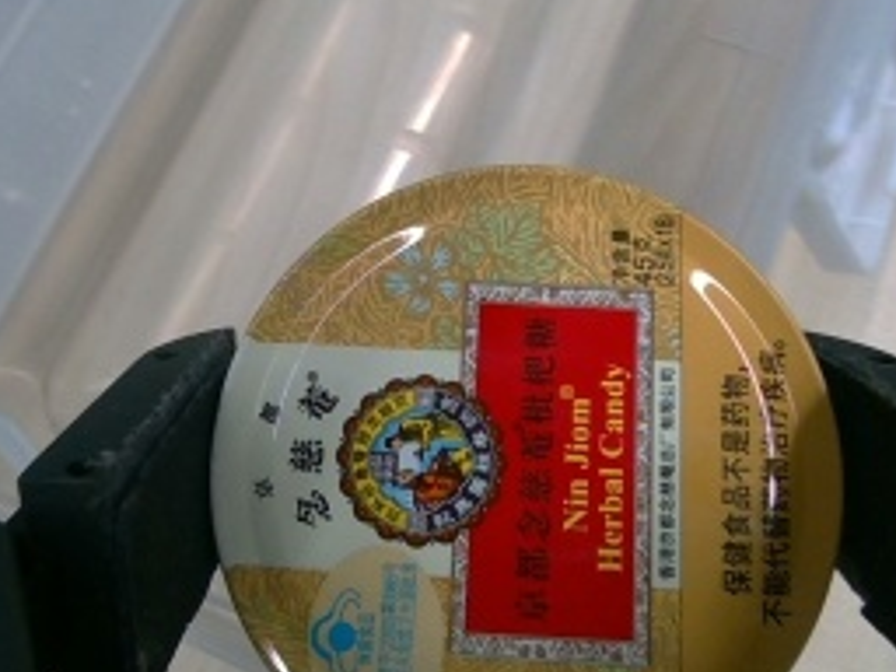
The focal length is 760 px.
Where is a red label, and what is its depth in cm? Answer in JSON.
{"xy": [551, 586], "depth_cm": 7.9}
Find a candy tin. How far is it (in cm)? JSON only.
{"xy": [530, 467], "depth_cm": 8.0}
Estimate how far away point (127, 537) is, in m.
0.07
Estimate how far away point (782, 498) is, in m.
0.08
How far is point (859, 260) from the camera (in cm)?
17.9
